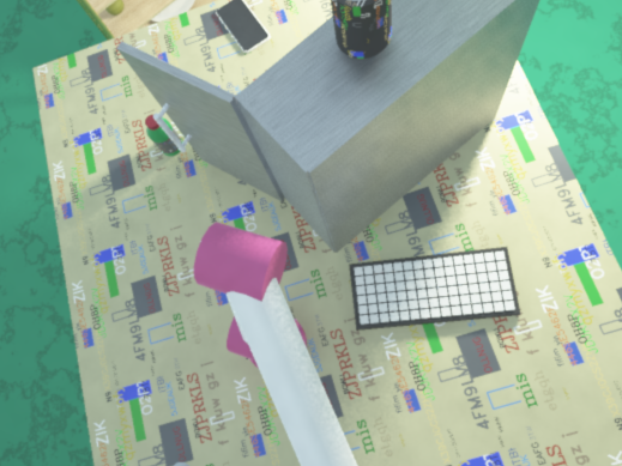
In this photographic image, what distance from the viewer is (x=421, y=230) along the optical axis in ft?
3.759

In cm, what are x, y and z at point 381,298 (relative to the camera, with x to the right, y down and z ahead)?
(13.5, 12.6, 110.0)

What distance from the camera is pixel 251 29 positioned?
4.344 ft

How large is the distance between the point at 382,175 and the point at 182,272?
0.480 metres

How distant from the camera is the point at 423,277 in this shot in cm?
110.2

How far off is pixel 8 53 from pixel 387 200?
2.142 meters

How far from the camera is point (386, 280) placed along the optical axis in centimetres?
110.9

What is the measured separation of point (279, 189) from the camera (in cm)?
114.8

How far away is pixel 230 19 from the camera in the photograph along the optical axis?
1339 millimetres

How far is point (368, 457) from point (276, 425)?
0.178 metres

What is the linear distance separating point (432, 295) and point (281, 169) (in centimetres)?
38.9

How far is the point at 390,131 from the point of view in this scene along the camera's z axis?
0.836 meters

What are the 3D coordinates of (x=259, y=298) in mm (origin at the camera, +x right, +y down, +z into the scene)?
(-65, 83, 718)

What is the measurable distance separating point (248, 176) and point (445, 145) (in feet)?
1.274

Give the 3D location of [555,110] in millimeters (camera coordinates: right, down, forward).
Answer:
(860, -431, 2059)

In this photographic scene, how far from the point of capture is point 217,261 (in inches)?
28.21

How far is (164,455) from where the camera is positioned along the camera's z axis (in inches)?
42.66
